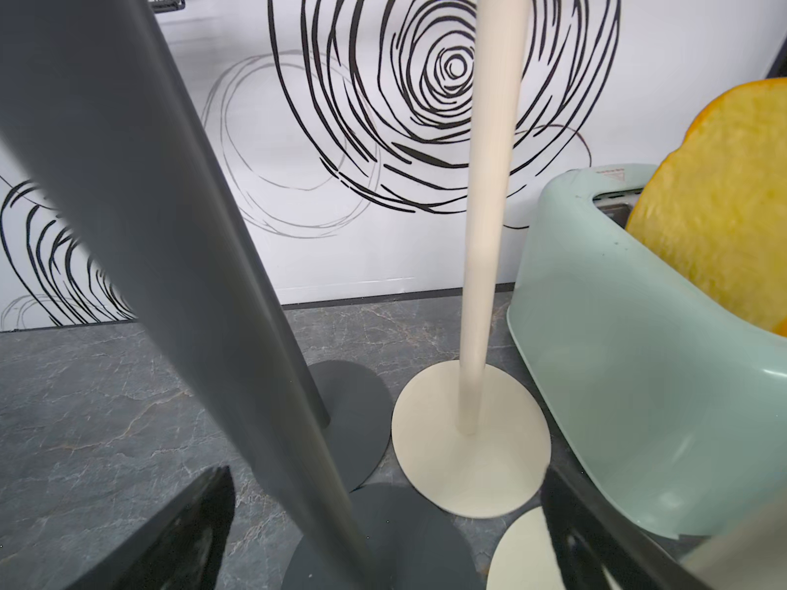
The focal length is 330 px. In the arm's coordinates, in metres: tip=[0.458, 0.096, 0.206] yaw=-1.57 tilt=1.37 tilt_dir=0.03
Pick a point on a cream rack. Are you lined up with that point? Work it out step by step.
Cream rack: at (481, 230)
Going straight down, the gripper lands: below the image
Error right in the image ≈ 0.050 m
Error up in the image ≈ 0.110 m
Image right, in the arm's axes = (cos(yaw), sin(yaw)) = (cos(-1.57), sin(-1.57)) = (0.001, -1.000)
Image up, in the arm's axes = (-sin(yaw), cos(yaw)) = (1.000, 0.001)
Move = error right * image right + error up * image up = 0.050 * (0.001, -1.000) + 0.110 * (1.000, 0.001) = (0.110, -0.050) m
Goal = tip + move = (0.458, 0.096) + (0.110, -0.050) = (0.568, 0.046) m
Length of the move = sqrt(0.110^2 + (-0.050)^2) = 0.121 m
Lined up (within 0.02 m)? 0.121 >= 0.02, so no
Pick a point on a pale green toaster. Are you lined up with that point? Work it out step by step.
Pale green toaster: at (639, 357)
Going straight down, the gripper lands: below the image
Error right in the image ≈ 0.136 m
Error up in the image ≈ 0.086 m
Image right, in the arm's axes = (cos(yaw), sin(yaw)) = (cos(-1.57), sin(-1.57)) = (0.001, -1.000)
Image up, in the arm's axes = (-sin(yaw), cos(yaw)) = (1.000, 0.001)
Move = error right * image right + error up * image up = 0.136 * (0.001, -1.000) + 0.086 * (1.000, 0.001) = (0.086, -0.136) m
Goal = tip + move = (0.458, 0.096) + (0.086, -0.136) = (0.544, -0.040) m
Length of the move = sqrt(0.086^2 + (-0.136)^2) = 0.161 m
Lined up (within 0.02 m)? 0.161 >= 0.02, so no
